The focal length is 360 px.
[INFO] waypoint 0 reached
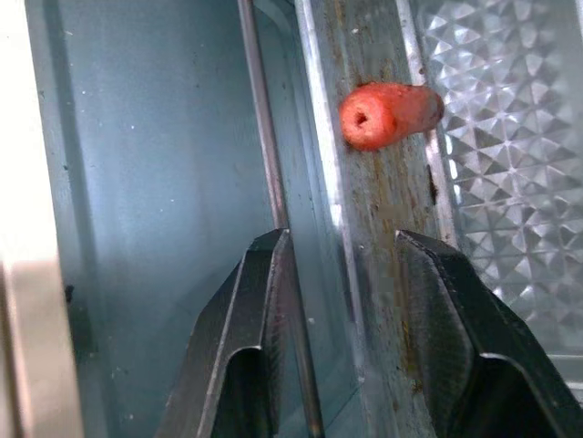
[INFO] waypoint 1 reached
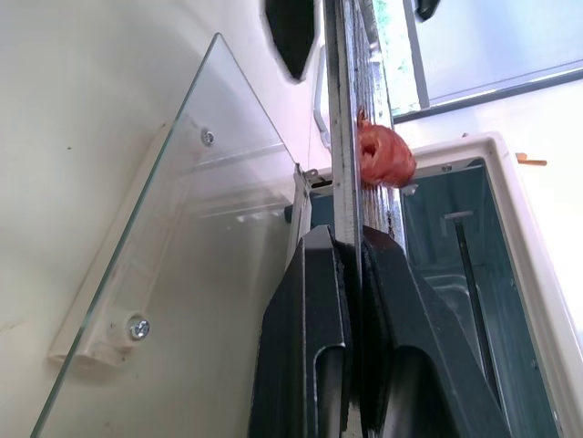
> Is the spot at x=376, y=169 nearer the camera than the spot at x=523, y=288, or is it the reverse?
the spot at x=376, y=169
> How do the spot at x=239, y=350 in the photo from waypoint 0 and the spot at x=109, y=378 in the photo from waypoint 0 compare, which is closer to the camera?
the spot at x=239, y=350 in the photo from waypoint 0
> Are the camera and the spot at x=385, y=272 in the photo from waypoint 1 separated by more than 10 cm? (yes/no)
no
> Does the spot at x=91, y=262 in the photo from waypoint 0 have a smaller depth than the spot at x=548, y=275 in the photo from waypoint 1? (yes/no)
yes
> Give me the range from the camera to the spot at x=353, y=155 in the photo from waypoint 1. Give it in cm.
~7.9 cm
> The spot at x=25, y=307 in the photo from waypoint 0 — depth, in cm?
~7.2 cm
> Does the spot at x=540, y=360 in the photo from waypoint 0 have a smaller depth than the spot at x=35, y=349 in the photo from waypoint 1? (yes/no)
yes
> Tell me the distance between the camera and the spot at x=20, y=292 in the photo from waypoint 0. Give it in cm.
~7.2 cm
